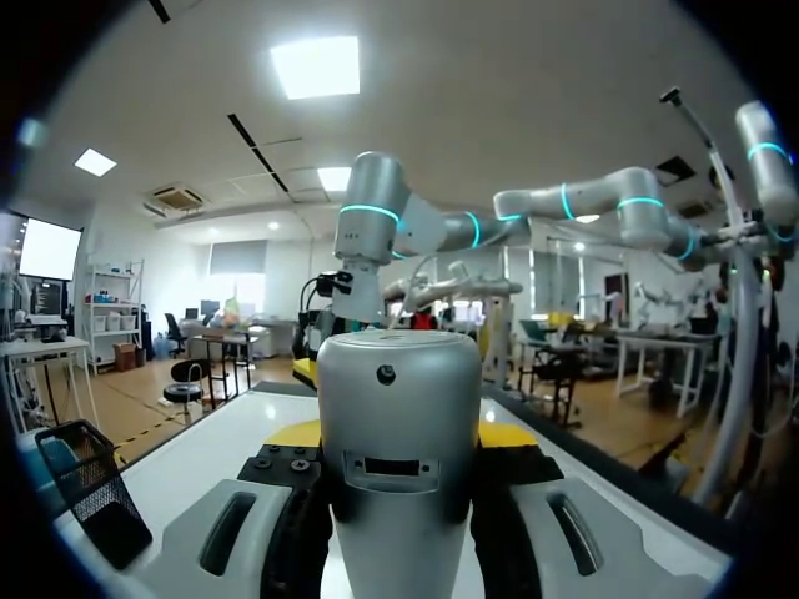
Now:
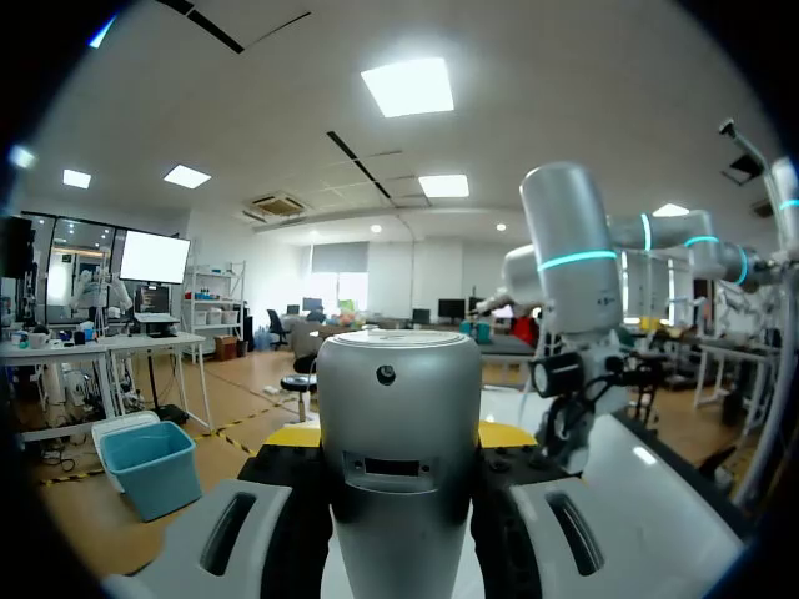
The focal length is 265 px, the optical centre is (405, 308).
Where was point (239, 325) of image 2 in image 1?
[137, 331]
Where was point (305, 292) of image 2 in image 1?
[203, 295]
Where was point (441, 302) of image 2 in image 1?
hidden
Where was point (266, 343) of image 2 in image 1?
[165, 351]
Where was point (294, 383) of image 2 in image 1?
[175, 393]
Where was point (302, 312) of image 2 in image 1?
[200, 316]
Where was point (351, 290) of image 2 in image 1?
[248, 292]
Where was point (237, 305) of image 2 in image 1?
[135, 308]
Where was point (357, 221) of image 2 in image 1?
[256, 217]
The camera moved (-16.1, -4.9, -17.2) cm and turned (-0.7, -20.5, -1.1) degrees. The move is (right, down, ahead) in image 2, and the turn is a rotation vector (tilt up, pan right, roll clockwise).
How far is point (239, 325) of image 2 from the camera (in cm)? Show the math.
Same point in image 1: (137, 331)
Lens distortion: too large to triangulate
Depth by eye ≈ 410.1 cm
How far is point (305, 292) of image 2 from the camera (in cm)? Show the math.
Same point in image 1: (203, 295)
Lens distortion: too large to triangulate
Depth by eye ≈ 559.6 cm
